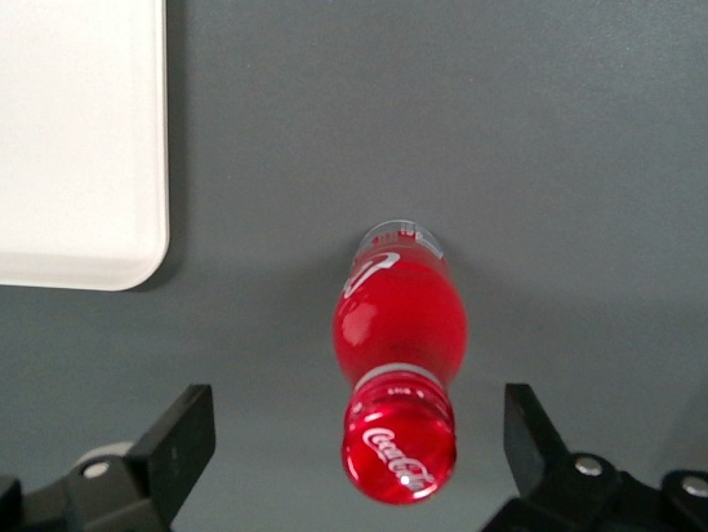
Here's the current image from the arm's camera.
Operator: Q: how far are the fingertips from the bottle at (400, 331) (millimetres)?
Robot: 25 mm.
